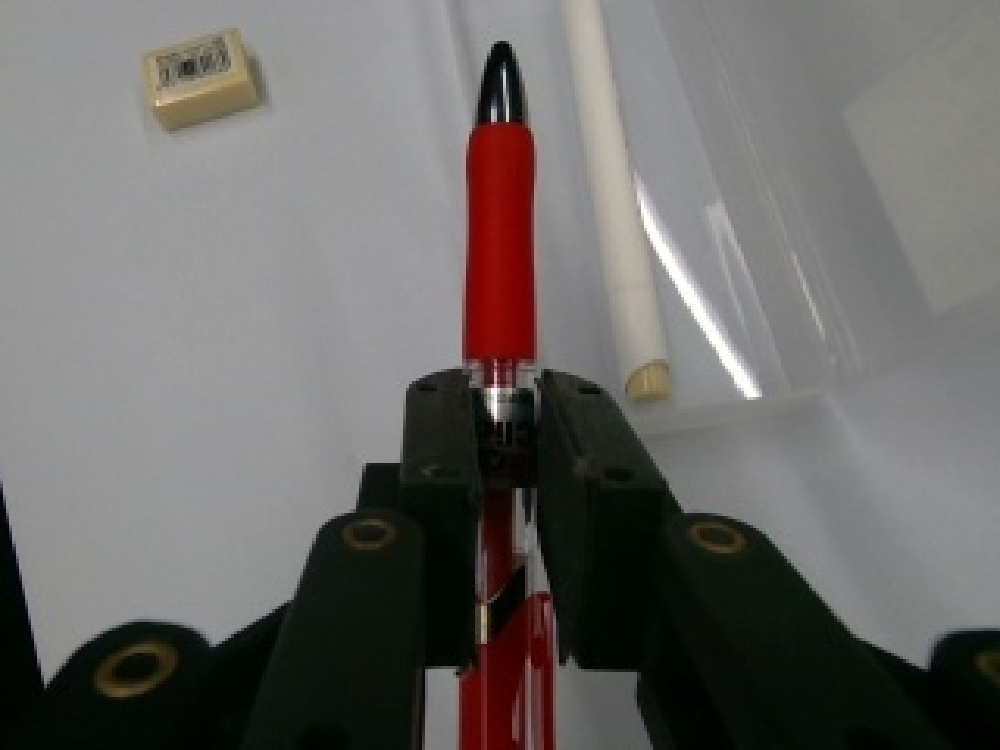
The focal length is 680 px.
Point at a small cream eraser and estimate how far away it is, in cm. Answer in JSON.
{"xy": [201, 89], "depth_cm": 20.9}
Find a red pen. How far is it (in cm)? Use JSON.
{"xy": [492, 348], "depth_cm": 8.9}
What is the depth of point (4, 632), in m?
0.265
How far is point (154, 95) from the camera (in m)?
0.209
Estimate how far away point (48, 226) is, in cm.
21.1
